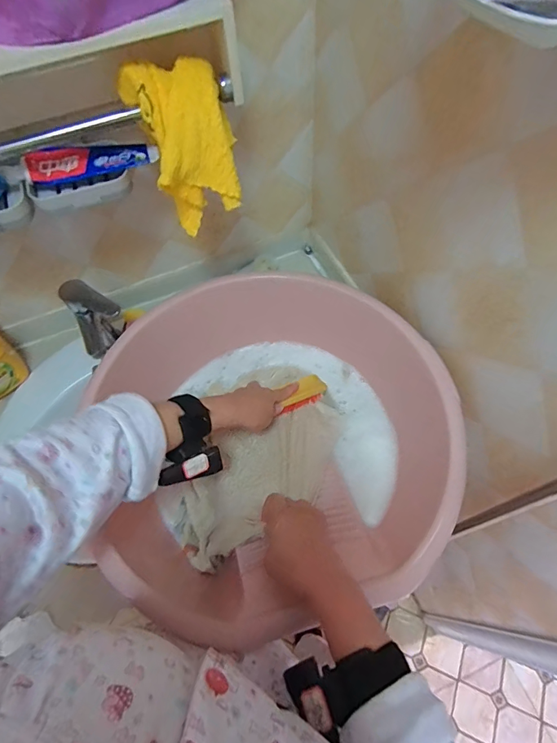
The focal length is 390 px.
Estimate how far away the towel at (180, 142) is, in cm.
48.8
